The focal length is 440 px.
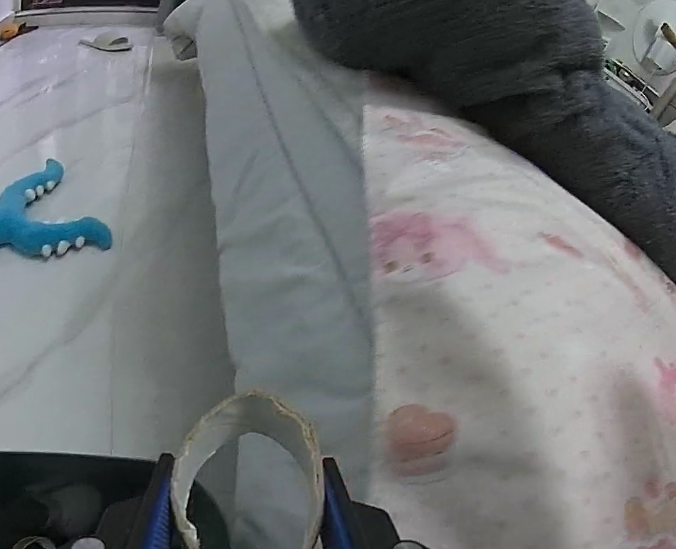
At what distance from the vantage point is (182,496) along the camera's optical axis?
9.6cm

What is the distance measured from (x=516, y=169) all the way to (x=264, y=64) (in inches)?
12.18

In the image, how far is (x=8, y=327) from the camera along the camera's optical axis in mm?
506

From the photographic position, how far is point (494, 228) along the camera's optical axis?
0.211 meters

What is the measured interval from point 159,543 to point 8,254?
0.737m

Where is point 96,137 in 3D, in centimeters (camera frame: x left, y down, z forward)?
(55.2, -35.7, 90.1)

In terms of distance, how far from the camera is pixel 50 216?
682 mm

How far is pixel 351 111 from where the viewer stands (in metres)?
0.285

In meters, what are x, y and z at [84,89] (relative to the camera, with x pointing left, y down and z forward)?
(0.707, -0.597, 1.066)

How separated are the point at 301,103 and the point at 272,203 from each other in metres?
0.094

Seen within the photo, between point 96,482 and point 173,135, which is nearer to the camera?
point 96,482

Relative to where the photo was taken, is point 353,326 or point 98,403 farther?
point 98,403

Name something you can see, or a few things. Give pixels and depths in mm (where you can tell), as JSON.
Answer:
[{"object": "cardboard tape ring", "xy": [247, 506]}, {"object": "white floor", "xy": [23, 350], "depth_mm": 494}]

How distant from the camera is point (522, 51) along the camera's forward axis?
0.255m

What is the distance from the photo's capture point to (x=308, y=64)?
0.370 m

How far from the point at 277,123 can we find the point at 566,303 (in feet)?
0.941

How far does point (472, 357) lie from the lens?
0.541 feet

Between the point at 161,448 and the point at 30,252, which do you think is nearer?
the point at 161,448
